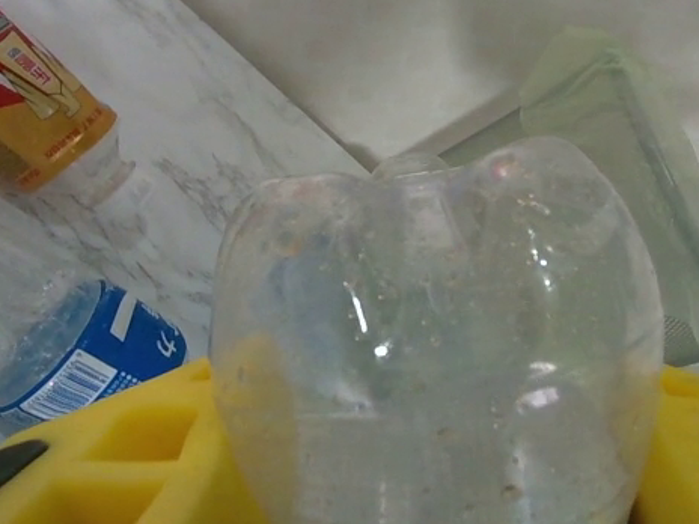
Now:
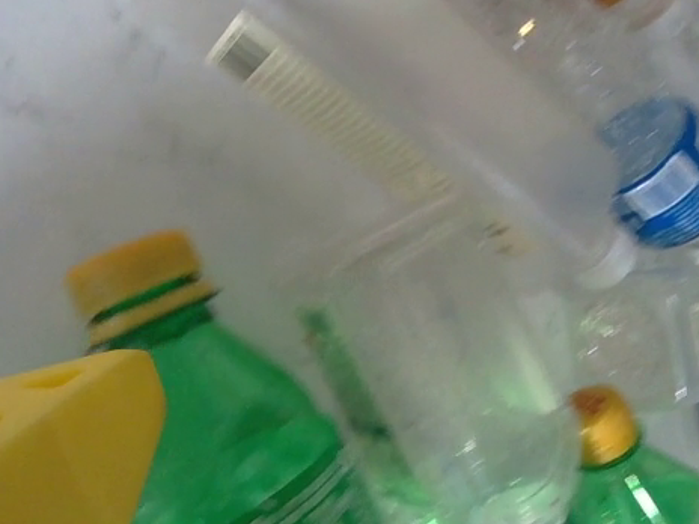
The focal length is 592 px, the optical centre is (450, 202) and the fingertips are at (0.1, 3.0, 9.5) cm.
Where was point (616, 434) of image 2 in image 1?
out of view
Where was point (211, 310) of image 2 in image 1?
out of view
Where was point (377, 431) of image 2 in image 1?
out of view
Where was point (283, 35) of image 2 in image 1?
out of view
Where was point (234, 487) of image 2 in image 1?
out of view
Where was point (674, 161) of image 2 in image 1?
[72, 363]
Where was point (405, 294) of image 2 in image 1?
out of view
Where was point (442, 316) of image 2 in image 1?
out of view
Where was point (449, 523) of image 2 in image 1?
out of view
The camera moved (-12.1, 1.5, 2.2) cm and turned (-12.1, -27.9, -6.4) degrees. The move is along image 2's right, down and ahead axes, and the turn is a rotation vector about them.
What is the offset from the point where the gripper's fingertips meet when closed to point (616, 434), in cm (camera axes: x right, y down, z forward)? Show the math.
In image 1: out of view, so can't triangulate
Estimated depth ≈ 22.0 cm
Right of the camera ≈ 6.3 cm
Down from the camera ≈ 8.7 cm
Offset = (right, down, depth) - fingertips = (6.3, 8.7, 22.0) - (0.1, 3.0, 9.5) = (6.2, 5.7, 12.5) cm
Between the fingers? no
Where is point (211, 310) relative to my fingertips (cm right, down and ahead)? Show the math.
In image 1: out of view, so can't triangulate
Estimated depth ≈ 14.8 cm
Right of the camera = (x - centre x) × depth / focal length = (211 - 450) × 14.8 / 592 = -6.0 cm
Down from the camera = (y - centre y) × depth / focal length = (310 - 202) × 14.8 / 592 = 2.7 cm
Offset = (right, down, depth) - fingertips = (-6.0, 2.7, 14.8) - (0.1, 3.0, 9.5) = (-6.1, -0.3, 5.3) cm
Between the fingers? no
